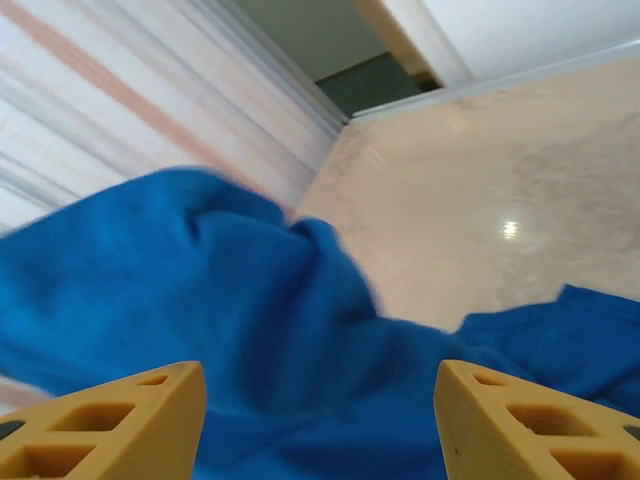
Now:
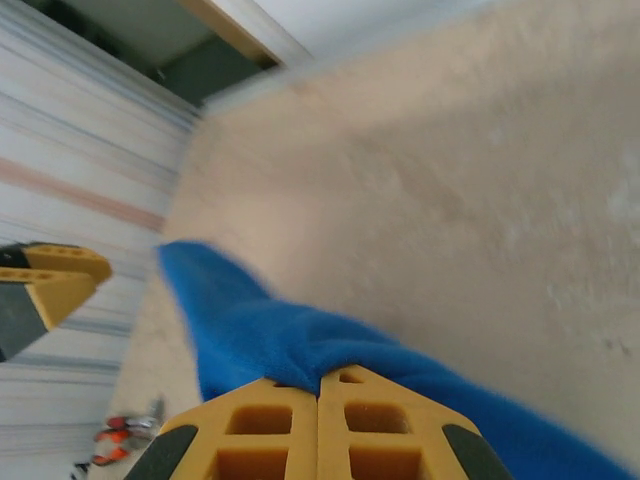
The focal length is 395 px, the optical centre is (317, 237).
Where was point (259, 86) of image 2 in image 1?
[418, 102]
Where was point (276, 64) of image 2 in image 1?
[437, 87]
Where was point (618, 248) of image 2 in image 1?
out of view
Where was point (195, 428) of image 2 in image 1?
on the gripper
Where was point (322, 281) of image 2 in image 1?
[463, 288]
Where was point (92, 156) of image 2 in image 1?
[248, 139]
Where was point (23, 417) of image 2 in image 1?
hidden
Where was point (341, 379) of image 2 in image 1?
on the gripper
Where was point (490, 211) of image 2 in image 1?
out of view
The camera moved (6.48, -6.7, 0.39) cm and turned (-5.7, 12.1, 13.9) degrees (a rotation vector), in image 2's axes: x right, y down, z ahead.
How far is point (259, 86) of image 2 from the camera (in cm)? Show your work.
Same point in image 1: (418, 102)
Lens distortion: small
Without the rotation = (418, 102) rotated by (5.7, -12.1, -13.9) degrees = (295, 49)
Parallax in y = 49 - 86 = -37 px
Pixels from centre = 49 - 237 = -188 px
Depth = (focal length · move down - pixels from centre · move ahead) / parallax = (395 · (-6.7) - (-188) · 0.39) / (-37) = (-2646.5 - (-73.32)) / (-37) = -2573.18 / (-37) = 69.5 cm
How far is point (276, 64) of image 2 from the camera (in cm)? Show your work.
Same point in image 1: (437, 87)
Lens distortion: small
Without the rotation = (437, 87) rotated by (5.7, -12.1, -13.9) degrees = (310, 31)
Parallax in x = 310 - 276 = 34 px
Pixels from centre = 310 - 317 = -7 px
Depth = (focal length · move right - pixels from centre · move ahead) / parallax = (395 · 6.48 - (-7) · 0.39) / 34 = (2559.6 - (-2.73)) / 34 = 2562.33 / 34 = 75.4 cm
